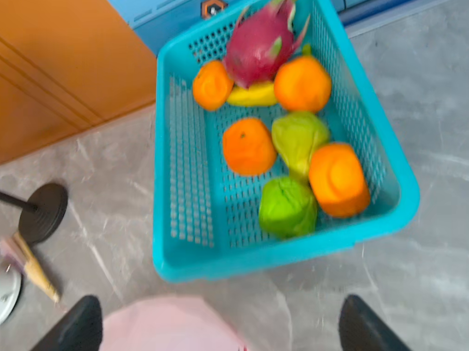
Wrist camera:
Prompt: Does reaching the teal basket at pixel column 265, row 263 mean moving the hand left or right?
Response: right

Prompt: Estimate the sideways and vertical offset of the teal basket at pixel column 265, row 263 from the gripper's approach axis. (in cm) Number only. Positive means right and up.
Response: (4.4, -13.6)

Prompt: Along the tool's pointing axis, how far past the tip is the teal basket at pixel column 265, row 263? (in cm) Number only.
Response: 13.9

